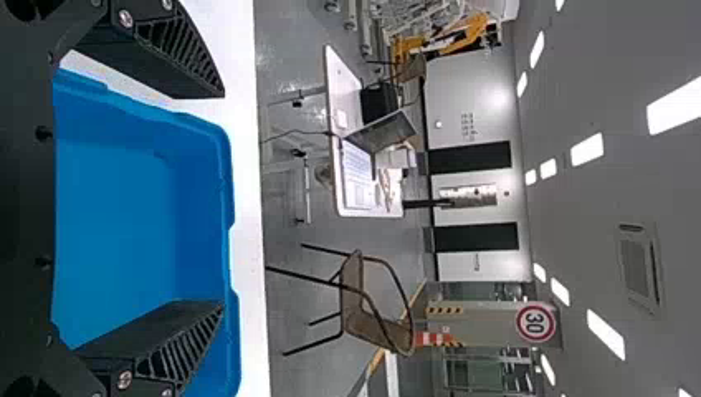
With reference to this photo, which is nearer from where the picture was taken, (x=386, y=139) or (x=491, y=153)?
(x=386, y=139)

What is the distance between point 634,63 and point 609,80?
0.544 m

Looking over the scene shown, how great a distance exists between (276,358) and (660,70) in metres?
3.758

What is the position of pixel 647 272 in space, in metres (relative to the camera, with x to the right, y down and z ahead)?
(2.775, 0.719, 3.393)

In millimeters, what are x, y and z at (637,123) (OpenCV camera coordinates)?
(2714, -711, 3435)

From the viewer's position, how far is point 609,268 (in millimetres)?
4294

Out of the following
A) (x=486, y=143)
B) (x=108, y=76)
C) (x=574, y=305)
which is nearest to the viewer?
(x=108, y=76)

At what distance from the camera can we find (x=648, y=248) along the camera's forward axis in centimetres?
333.8

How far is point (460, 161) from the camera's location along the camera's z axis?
28.245 feet

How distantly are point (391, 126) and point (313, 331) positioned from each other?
5.856 feet

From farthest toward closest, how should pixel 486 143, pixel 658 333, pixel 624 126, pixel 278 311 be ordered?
pixel 486 143, pixel 624 126, pixel 658 333, pixel 278 311

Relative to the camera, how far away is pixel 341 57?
12.118ft

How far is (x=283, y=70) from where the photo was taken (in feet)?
8.087

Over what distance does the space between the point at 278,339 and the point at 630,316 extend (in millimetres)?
3854

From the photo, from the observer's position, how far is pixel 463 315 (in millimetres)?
7496

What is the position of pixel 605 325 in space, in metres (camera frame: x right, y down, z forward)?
(3.170, 1.630, 4.518)

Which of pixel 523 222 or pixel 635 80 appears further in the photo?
pixel 523 222

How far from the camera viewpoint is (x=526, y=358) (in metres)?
8.911

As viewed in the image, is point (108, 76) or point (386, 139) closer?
point (108, 76)

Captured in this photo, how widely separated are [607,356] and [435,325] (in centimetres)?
347.0

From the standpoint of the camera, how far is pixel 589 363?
5255 millimetres

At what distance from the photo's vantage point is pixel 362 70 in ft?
14.602

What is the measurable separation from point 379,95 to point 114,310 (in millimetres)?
1349
